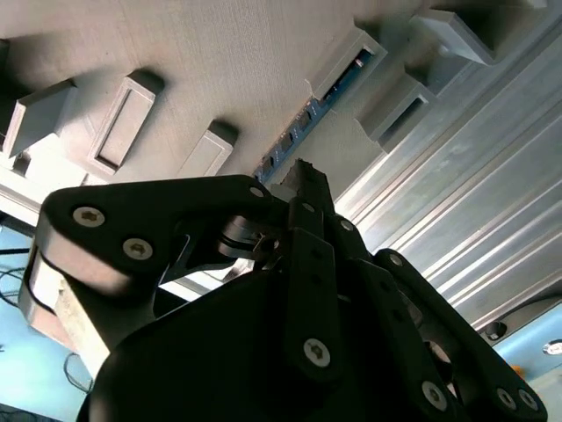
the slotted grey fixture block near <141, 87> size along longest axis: 6.2 cm
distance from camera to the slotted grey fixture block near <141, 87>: 17.4 cm
